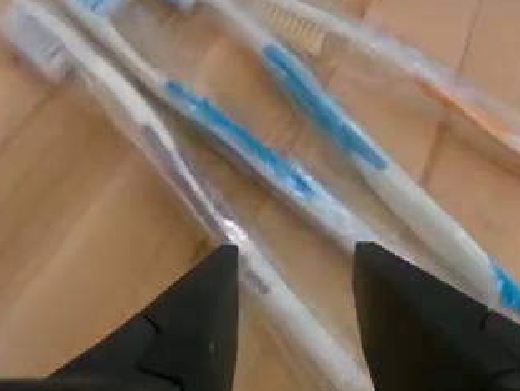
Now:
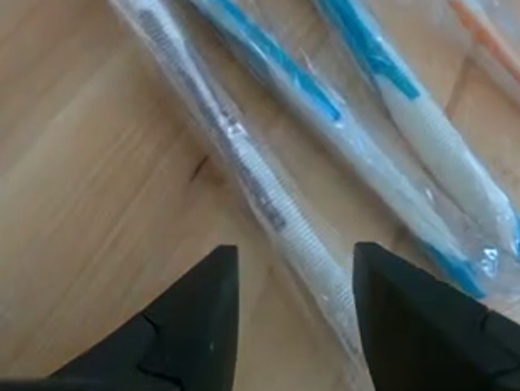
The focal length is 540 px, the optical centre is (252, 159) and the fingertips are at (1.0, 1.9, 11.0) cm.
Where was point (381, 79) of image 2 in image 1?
[355, 156]
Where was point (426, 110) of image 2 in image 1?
[395, 177]
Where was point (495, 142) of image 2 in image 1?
[474, 198]
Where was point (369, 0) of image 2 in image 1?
[338, 90]
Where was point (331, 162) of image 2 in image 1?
[313, 234]
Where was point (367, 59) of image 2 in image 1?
[340, 140]
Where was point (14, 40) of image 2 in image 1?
[41, 166]
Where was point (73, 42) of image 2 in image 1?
[87, 162]
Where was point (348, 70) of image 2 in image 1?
[325, 154]
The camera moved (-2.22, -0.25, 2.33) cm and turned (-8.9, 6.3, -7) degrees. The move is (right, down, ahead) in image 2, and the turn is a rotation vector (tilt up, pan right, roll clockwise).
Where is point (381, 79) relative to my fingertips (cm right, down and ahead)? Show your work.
Match in image 1: (355, 156)
Lens distortion: small
With the camera's turn undone = (355, 156) rotated by (8.9, -6.3, 7) degrees = (300, 81)
Disparity in x = 300 − 381 = -81 px
Pixels from centre = 300 − 252 = 48 px
Depth = (focal length × move right − pixels from centre × move ahead) / disparity = (540 × (-2.22) − 48 × 2.33) / (-81) = (-1198.8 − 111.84) / (-81) = -1310.64 / (-81) = 16.2 cm
Right of the camera = (x − centre x) × depth / focal length = (381 − 252) × 16.2 / 540 = 3.9 cm
Down from the camera = (y − centre y) × depth / focal length = (79 − 159) × 16.2 / 540 = -2.4 cm
Offset = (right, down, depth) − fingertips = (3.9, -2.4, 16.2) − (1.0, 1.9, 11.0) = (2.9, -4.3, 5.2) cm
Between the fingers? no
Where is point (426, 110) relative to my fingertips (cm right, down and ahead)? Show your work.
Match in image 1: (395, 177)
Lens distortion: small
With the camera's turn undone = (395, 177) rotated by (8.9, -6.3, 7) degrees = (335, 107)
Disparity in x = 335 − 426 = -91 px
Pixels from centre = 335 − 252 = 83 px
Depth = (focal length × move right − pixels from centre × move ahead) / disparity = (540 × (-2.22) − 83 × 2.33) / (-91) = (-1198.8 − 193.39) / (-91) = -1392.19 / (-91) = 15.3 cm
Right of the camera = (x − centre x) × depth / focal length = (426 − 252) × 15.3 / 540 = 4.9 cm
Down from the camera = (y − centre y) × depth / focal length = (110 − 159) × 15.3 / 540 = -1.4 cm
Offset = (right, down, depth) − fingertips = (4.9, -1.4, 15.3) − (1.0, 1.9, 11.0) = (3.9, -3.3, 4.3) cm
Between the fingers? no
